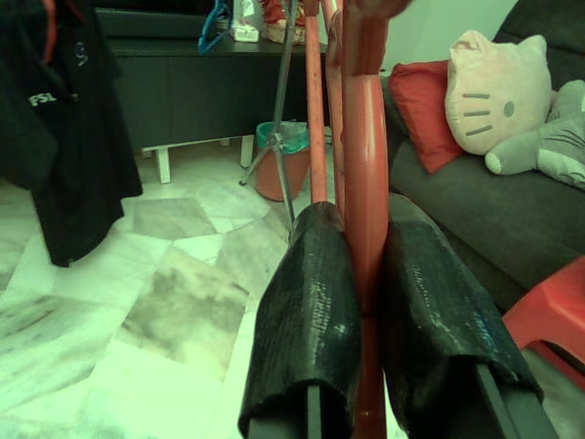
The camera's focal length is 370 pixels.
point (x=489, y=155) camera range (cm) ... 107.4
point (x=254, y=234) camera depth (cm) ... 139.1
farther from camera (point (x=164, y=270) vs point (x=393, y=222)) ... point (x=164, y=270)
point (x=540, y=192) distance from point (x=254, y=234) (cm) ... 91.4
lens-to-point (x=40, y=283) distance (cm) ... 108.2
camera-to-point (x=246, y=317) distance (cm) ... 107.4
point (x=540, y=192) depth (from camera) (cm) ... 101.2
